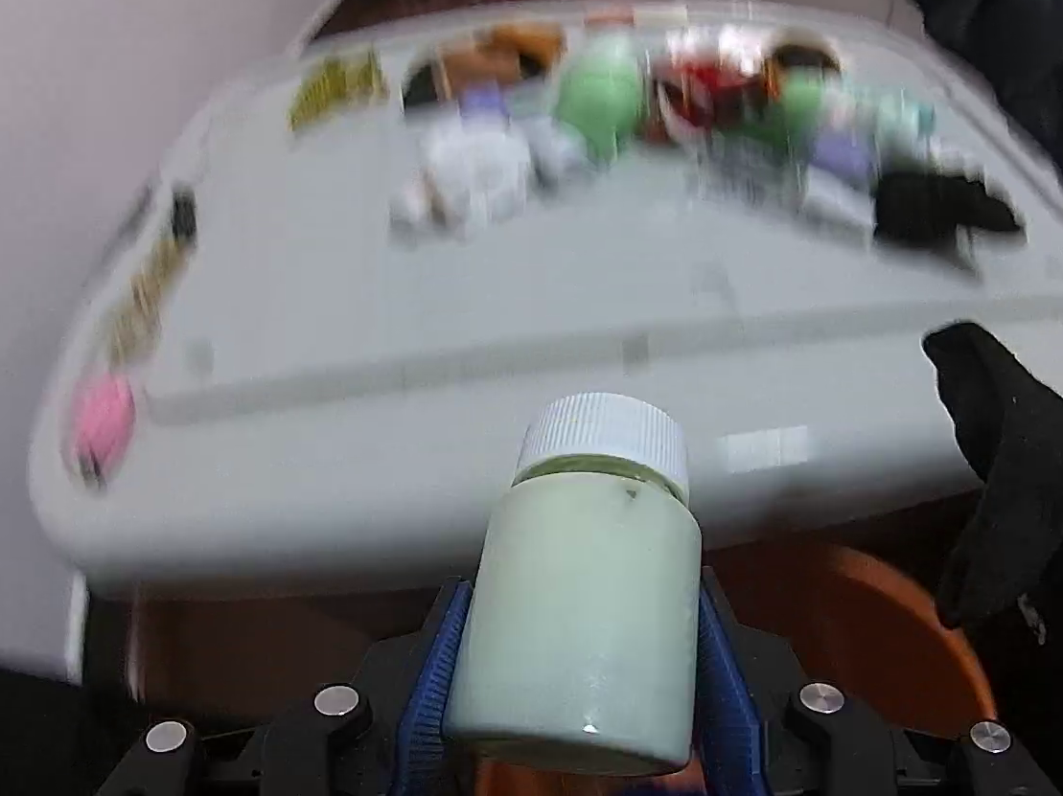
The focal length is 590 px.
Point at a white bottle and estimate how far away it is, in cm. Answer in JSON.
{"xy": [574, 673], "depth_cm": 7.8}
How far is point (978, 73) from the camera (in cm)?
38.2
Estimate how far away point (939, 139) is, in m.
0.315
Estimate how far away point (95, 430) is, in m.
0.191
